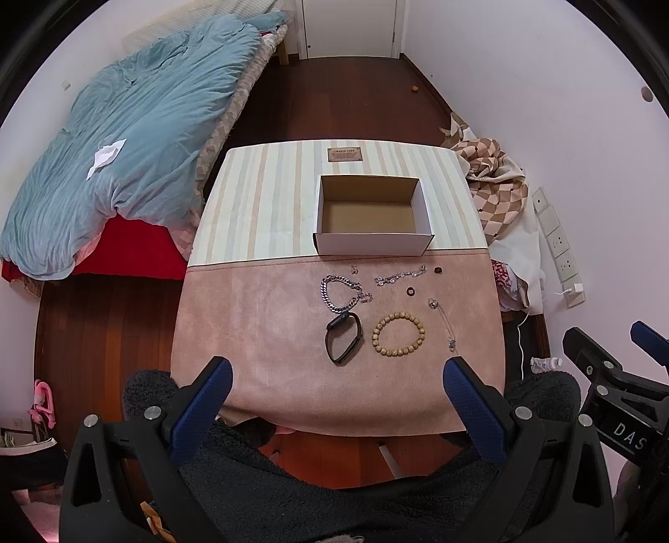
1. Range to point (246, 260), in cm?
The depth is 43.1 cm.
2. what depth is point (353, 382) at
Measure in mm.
Estimated at 355 mm.
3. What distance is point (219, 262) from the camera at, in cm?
It's roughly 43.1 cm from the lens.
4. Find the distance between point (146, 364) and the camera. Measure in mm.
781 mm.
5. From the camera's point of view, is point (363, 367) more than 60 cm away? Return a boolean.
False
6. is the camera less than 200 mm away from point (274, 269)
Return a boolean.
False
